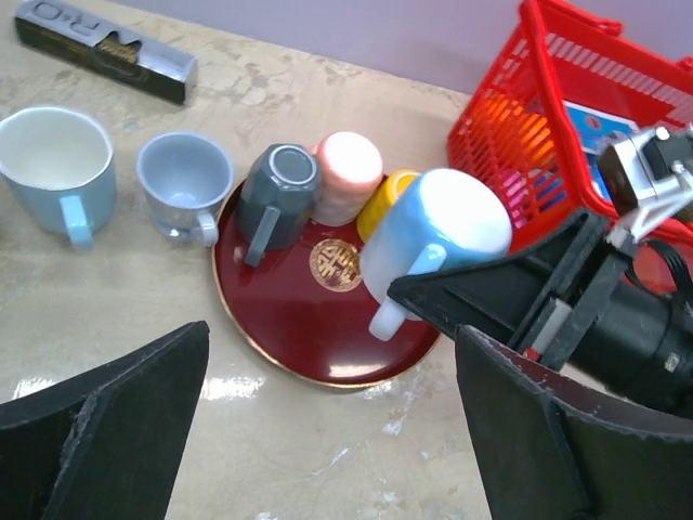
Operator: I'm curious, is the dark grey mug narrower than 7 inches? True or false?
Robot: true
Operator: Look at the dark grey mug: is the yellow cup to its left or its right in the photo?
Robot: right
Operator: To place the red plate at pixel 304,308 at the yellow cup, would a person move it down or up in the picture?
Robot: up
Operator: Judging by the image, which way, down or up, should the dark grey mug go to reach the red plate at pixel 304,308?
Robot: down
